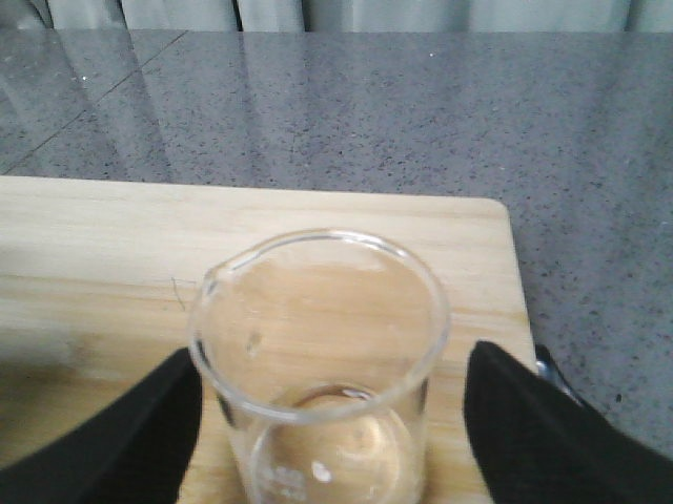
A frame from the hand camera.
> So how far away from us is the point at (580, 279) in this picture (meters)? A rough figure will do. Just the number.
0.21
> So how far away from us is the point at (290, 27) in this picture (meters)? A rough figure will do. Just the number.
0.51
> So how far away from us is the point at (617, 96) in this picture (meters)? A rough figure will do. Just the number.
0.36
> So how far away from us is the point at (109, 44) in this picture (meters)? A rough figure will do. Just the number.
0.49
> So how far away from us is the point at (300, 15) in this picture (meters)? A rough figure will do. Just the number.
0.50
> So how far away from us is the point at (563, 353) in this picture (meters)? A rough figure will do. Just the number.
0.18
> Please report the distance between the lens and the point at (381, 271). Answer in meters. A rough figure will do. Just the number.
0.19
> I'm wondering how far the point at (290, 27) is from the point at (109, 44). Answer in meters. A rough figure will do. Just the number.
0.17
